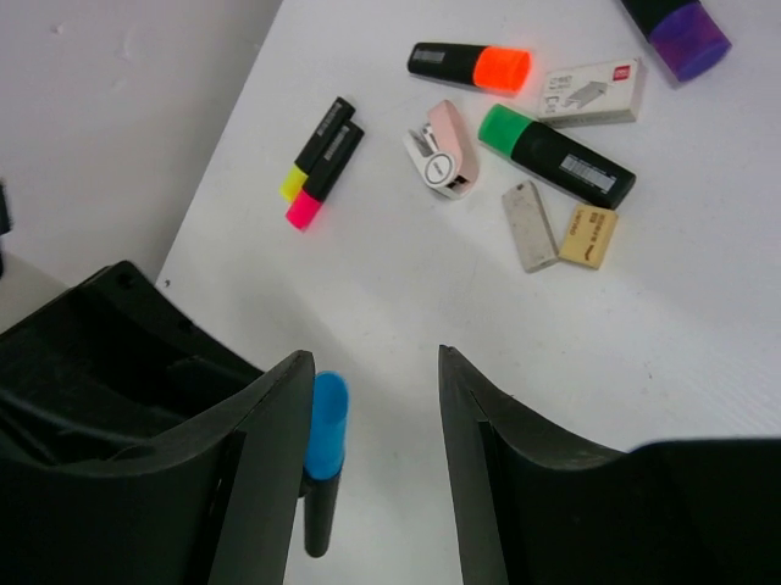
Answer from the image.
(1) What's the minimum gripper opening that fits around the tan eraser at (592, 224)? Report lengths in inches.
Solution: 0.9
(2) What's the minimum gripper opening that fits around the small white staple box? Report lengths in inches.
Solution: 1.3
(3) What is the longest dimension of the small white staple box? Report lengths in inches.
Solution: 2.2
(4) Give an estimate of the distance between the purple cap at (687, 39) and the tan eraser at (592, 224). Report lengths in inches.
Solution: 4.0
